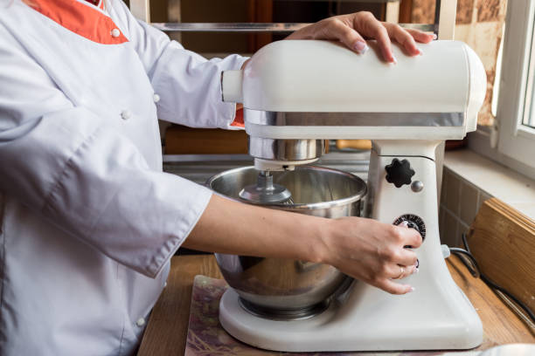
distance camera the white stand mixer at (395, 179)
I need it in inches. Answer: approximately 42.3 in
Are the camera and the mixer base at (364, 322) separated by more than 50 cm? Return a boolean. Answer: true
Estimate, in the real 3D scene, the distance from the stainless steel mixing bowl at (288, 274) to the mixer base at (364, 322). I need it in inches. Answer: approximately 5.3 in
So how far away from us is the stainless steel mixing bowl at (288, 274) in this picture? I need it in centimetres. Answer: approximately 106.6 cm
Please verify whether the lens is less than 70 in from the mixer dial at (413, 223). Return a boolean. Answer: true
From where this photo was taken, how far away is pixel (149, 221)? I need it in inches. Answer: approximately 36.9 in
